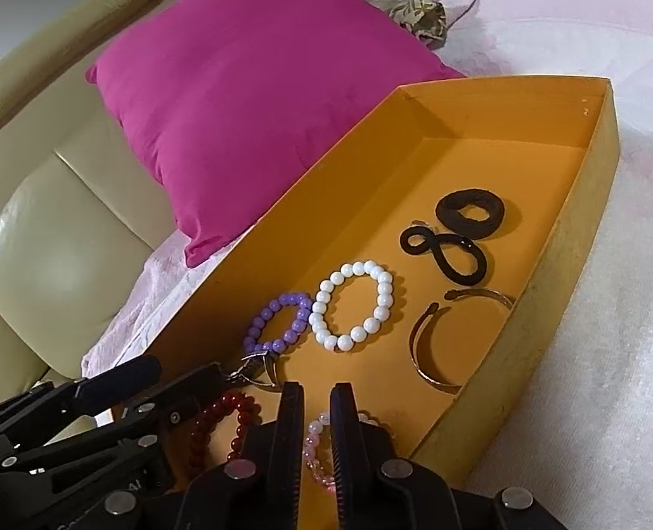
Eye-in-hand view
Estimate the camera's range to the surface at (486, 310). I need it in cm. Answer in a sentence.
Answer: The depth at the surface at (486, 310) is 20.3 cm.
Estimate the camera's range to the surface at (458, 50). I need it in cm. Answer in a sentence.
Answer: The depth at the surface at (458, 50) is 48.1 cm.
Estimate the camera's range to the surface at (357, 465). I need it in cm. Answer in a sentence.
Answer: The depth at the surface at (357, 465) is 8.0 cm.
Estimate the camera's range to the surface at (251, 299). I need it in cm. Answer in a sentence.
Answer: The depth at the surface at (251, 299) is 29.1 cm.
